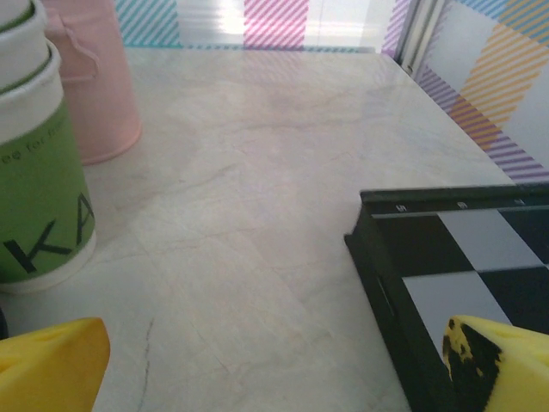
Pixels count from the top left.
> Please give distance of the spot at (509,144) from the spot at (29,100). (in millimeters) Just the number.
434
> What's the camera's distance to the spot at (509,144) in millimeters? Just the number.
376
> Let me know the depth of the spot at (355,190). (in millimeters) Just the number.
265
